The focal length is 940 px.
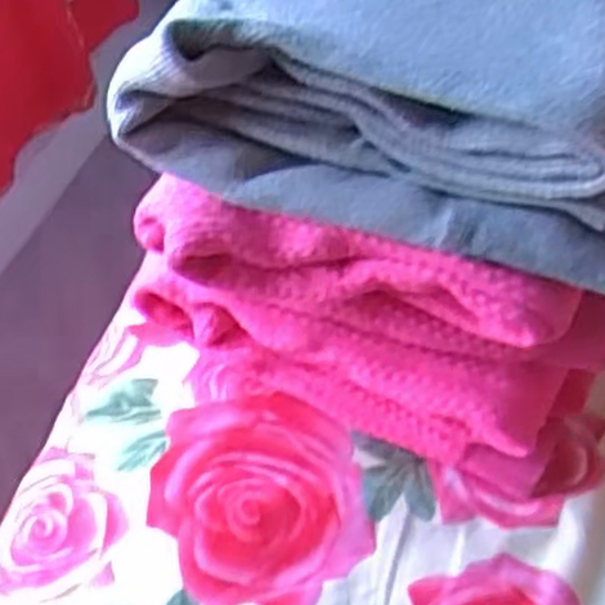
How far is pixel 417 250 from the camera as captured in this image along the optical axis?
1.451 ft

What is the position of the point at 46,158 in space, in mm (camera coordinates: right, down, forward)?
(-321, -181, 1164)

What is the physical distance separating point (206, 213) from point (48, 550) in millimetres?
222

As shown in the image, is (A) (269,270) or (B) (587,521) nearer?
(A) (269,270)

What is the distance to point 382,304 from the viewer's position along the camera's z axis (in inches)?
19.29

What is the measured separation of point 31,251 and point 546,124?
35.39 inches

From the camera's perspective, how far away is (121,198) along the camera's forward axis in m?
1.206

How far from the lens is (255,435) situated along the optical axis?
1.805 ft

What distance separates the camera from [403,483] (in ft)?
1.767

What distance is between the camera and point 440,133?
1.386 feet

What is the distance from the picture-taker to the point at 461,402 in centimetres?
48.8

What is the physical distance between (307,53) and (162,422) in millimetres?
249

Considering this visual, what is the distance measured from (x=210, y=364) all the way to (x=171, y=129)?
0.171 meters

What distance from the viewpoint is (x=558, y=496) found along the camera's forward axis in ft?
1.752

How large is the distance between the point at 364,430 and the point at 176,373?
0.122 metres

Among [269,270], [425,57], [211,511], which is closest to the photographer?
[425,57]

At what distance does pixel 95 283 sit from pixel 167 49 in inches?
31.97

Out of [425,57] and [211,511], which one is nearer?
[425,57]

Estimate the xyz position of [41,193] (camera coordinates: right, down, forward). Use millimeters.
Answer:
(-330, -138, 1171)

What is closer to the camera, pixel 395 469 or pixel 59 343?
pixel 395 469

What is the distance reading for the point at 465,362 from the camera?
501mm

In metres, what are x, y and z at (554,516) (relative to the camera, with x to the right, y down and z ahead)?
(0.139, 0.119, 0.529)

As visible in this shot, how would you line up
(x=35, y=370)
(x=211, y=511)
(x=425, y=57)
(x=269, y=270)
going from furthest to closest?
(x=35, y=370) > (x=211, y=511) > (x=269, y=270) > (x=425, y=57)
